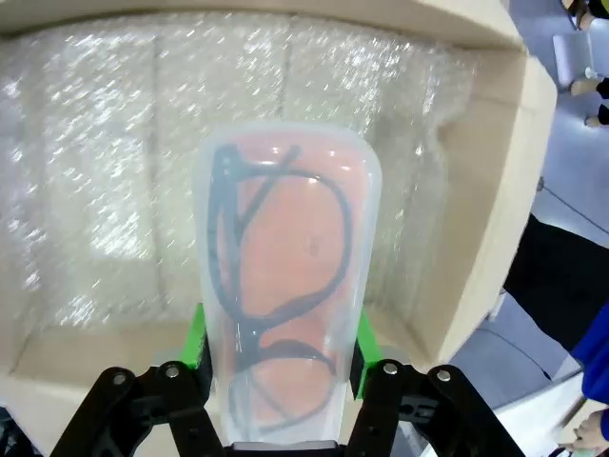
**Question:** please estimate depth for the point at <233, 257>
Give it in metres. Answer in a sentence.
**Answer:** The point at <233, 257> lies at roughly 0.10 m from the camera.

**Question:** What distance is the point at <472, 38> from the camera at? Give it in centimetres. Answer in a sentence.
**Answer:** Relative to the camera, the point at <472, 38> sits at a depth of 18 cm.

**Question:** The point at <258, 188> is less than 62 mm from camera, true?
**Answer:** No

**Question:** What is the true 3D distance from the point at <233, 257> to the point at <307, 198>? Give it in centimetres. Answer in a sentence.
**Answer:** The point at <233, 257> and the point at <307, 198> sit about 3 cm from each other.

